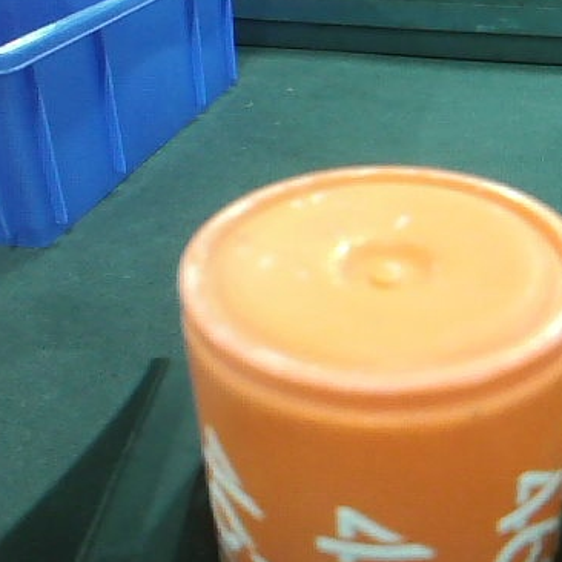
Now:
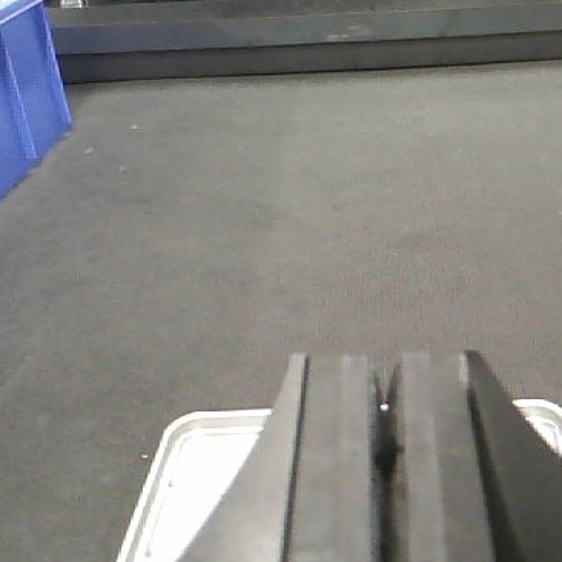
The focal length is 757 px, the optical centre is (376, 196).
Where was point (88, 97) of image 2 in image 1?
[251, 58]
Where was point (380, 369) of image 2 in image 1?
hidden
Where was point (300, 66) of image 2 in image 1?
[445, 52]
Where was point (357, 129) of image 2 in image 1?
[493, 116]
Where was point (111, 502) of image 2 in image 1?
hidden
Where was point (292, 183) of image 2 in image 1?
[428, 156]
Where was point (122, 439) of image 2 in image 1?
hidden
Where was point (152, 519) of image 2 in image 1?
hidden
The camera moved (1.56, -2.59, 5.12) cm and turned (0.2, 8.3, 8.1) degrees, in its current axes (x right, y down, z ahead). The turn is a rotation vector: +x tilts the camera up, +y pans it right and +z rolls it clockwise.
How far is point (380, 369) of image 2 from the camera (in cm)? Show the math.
In image 1: hidden, so can't triangulate
Estimated depth ~ 48.0 cm
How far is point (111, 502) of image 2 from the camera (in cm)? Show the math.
In image 1: hidden, so can't triangulate
Estimated depth ~ 40.4 cm
